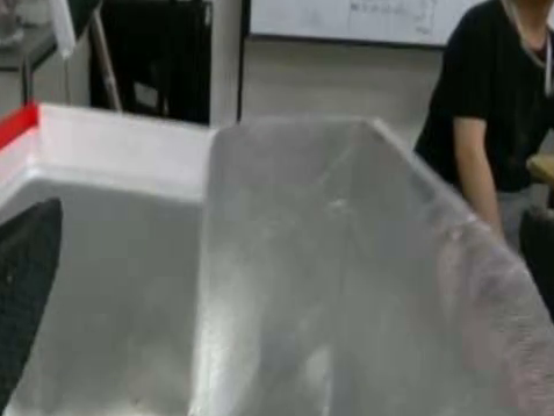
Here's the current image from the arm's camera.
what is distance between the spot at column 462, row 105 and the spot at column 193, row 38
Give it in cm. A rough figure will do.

They're about 124 cm apart.

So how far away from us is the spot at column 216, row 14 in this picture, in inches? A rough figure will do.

I'd say 105 in.

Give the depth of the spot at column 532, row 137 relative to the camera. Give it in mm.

Its depth is about 1927 mm.

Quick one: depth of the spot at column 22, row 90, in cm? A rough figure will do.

The spot at column 22, row 90 sits about 162 cm away.

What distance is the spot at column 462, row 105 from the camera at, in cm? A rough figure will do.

The camera is 186 cm from the spot at column 462, row 105.

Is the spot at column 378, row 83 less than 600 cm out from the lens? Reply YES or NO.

YES.

